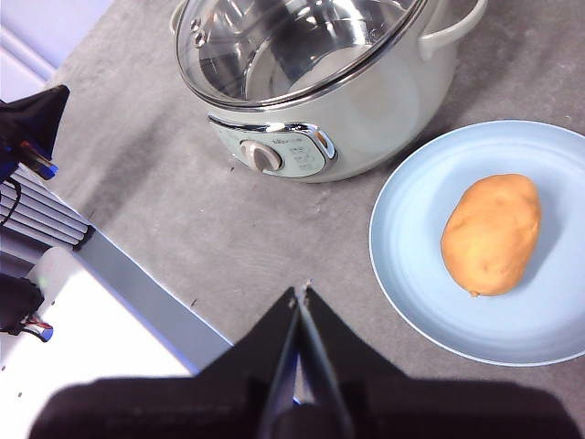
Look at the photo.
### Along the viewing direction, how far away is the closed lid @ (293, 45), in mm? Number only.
461

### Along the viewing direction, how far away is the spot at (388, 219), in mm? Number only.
374

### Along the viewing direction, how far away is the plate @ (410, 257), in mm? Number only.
358

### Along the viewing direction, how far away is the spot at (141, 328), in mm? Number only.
427

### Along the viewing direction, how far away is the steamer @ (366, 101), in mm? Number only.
316

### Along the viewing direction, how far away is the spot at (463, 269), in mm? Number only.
297

